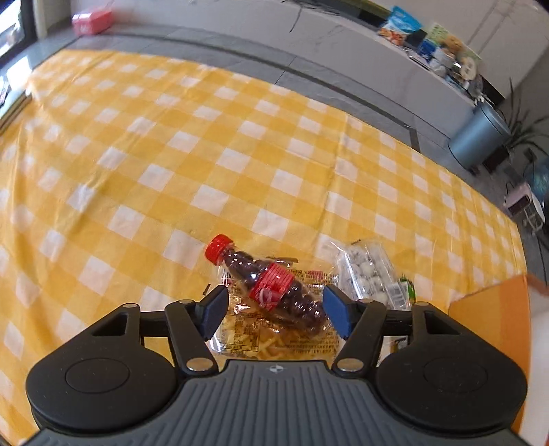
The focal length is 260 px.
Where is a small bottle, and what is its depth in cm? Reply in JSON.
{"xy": [266, 282], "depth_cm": 14.6}
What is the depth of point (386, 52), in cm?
101.6
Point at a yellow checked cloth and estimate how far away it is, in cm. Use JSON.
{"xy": [130, 158], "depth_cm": 22.0}
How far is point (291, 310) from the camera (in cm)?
15.4
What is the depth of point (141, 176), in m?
0.215
